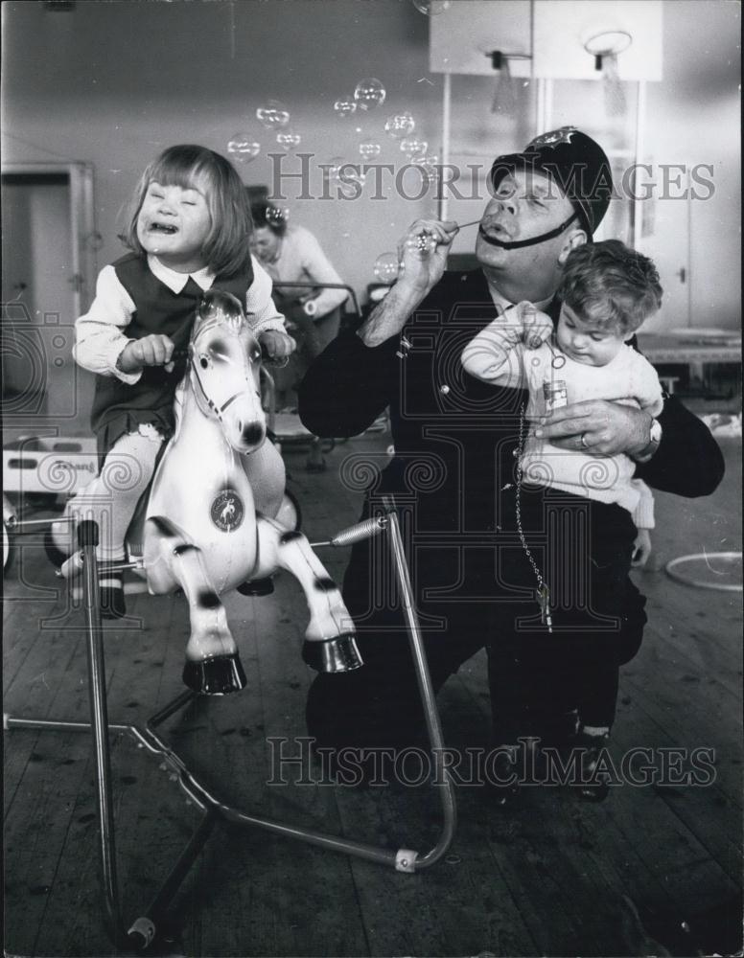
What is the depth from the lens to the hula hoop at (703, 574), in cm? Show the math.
Edges: (663, 571), (742, 569)
Real size parallel to the image plane ~ 19.5 cm
Apparent size = sqrt((742 - 663)**2 + (571 - 569)**2) = 79 px
Focal length ~ 1010 px
Distance from the camera = focal length * real size / apparent size = 1010 * 19.5 / 79 = 249.3 cm
